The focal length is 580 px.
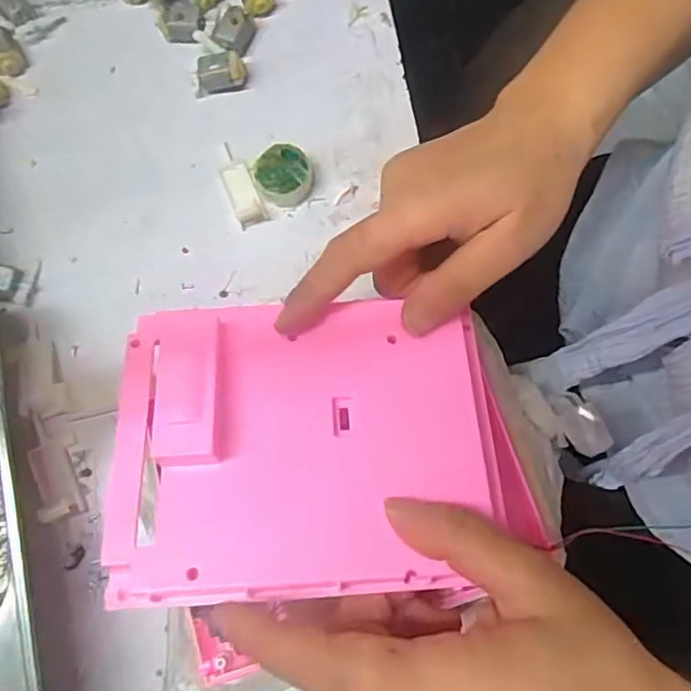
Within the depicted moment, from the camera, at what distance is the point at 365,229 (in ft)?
0.80

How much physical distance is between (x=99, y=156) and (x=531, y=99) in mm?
257

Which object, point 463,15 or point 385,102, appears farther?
point 463,15

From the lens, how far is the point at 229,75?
36.0 cm

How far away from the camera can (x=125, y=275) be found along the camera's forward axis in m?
0.34

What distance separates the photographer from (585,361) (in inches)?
11.97

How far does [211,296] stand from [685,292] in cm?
23.8

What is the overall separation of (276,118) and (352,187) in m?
0.07

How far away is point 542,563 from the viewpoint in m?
0.21

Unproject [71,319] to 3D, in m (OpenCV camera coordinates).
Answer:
(-0.157, -0.015, 0.335)

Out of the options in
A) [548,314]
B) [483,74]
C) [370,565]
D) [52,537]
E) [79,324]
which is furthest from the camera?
[483,74]

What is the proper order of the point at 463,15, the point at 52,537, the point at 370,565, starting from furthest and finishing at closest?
the point at 463,15 > the point at 52,537 > the point at 370,565

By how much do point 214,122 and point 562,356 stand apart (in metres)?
0.25

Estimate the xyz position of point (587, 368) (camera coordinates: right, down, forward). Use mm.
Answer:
(126, 12, 305)

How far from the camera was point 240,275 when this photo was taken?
34.3 cm

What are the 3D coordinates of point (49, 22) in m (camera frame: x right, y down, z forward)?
(-0.194, -0.212, 0.383)

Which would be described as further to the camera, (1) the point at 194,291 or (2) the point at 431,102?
(2) the point at 431,102

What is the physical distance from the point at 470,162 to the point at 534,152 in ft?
0.09

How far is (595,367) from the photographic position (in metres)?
0.30

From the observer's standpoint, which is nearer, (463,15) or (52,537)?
(52,537)

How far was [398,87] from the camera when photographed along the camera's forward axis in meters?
0.37

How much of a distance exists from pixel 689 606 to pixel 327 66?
397 millimetres

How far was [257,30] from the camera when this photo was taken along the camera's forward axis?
0.38 m
